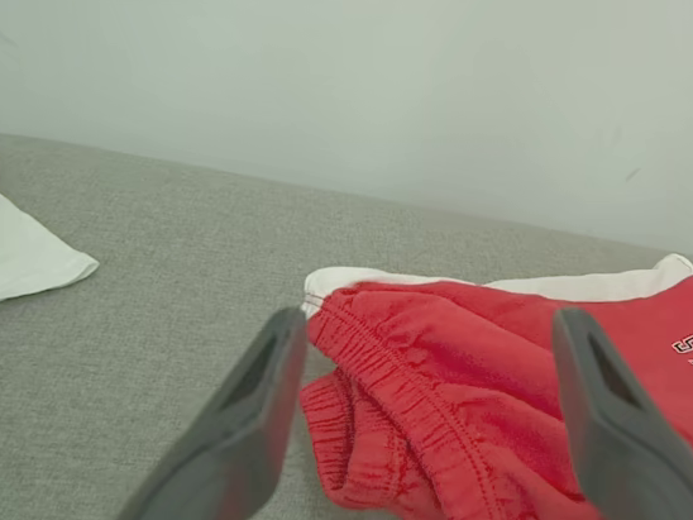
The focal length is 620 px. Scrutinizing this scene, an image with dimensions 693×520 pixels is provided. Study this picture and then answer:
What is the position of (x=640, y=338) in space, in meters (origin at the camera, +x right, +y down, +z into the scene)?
(0.145, 0.039, 0.291)

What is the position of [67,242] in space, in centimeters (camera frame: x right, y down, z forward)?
(-13.0, -0.8, 31.1)

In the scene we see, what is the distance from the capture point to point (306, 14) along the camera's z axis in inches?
19.55

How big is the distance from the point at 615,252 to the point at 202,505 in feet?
1.32

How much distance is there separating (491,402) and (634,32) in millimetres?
432

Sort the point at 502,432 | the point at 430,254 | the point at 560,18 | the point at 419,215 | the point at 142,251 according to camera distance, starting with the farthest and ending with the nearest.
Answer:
1. the point at 560,18
2. the point at 419,215
3. the point at 430,254
4. the point at 142,251
5. the point at 502,432

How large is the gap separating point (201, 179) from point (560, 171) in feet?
1.11

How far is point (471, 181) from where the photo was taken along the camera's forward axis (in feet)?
1.89

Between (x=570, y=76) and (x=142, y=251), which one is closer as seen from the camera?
(x=142, y=251)

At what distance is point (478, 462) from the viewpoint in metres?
0.18

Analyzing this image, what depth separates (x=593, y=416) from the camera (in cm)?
7.6

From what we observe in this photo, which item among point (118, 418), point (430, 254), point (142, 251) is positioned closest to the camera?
point (118, 418)

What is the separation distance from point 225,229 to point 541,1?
328 mm

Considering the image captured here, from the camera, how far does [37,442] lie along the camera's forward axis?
0.22m

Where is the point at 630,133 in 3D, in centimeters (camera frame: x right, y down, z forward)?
(26.4, -11.8, 55.0)

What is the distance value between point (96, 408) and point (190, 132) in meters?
0.36

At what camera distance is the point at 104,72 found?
523mm

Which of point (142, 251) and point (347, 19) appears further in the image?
point (347, 19)

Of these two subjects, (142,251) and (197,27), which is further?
(197,27)

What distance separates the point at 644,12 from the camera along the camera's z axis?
0.49m

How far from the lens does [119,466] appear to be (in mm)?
214

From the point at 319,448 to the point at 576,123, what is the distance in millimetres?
441

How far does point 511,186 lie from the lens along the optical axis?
580 mm
